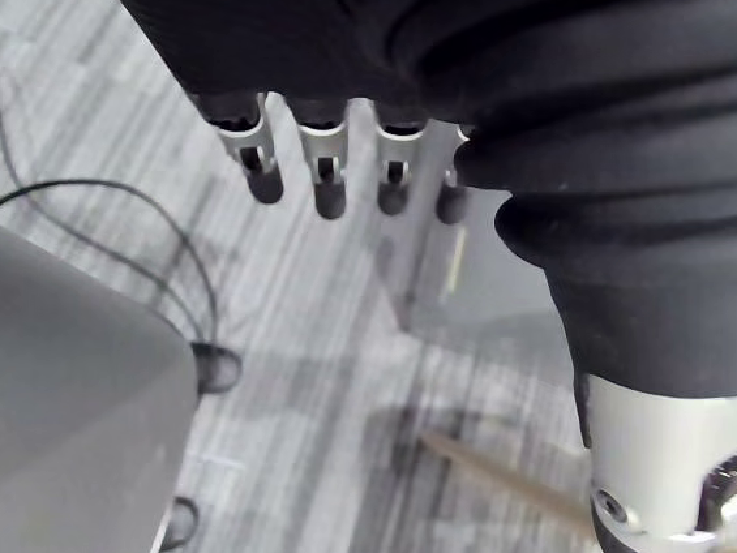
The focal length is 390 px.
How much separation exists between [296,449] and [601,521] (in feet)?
1.79

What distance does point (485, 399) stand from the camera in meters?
0.70

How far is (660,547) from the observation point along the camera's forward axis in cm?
9.9

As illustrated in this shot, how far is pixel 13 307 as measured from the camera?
0.13 meters

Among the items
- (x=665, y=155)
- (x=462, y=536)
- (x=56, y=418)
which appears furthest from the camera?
(x=462, y=536)

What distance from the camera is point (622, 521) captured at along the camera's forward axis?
0.327ft

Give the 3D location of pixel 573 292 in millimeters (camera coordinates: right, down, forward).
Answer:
(33, 3, 65)

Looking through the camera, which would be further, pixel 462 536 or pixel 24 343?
pixel 462 536

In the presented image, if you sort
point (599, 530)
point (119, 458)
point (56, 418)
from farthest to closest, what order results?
point (119, 458)
point (56, 418)
point (599, 530)

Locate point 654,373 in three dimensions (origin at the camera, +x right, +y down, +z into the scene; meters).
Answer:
(0.046, 0.016, 0.065)

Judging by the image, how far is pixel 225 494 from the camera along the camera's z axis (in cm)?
54.5

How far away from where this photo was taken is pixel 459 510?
64.9 cm

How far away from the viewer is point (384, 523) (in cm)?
60.7

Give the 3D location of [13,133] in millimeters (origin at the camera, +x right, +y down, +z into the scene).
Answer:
(-491, -197, 541)

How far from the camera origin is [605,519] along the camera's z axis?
4.14 inches

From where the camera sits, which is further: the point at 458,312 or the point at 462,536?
the point at 462,536

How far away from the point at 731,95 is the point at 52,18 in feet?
2.71

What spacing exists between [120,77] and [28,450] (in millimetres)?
647

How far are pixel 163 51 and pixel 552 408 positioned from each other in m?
0.82

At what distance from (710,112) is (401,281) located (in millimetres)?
644

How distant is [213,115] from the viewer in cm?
11.5

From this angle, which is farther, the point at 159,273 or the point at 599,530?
the point at 159,273

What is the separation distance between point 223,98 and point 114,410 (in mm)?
144
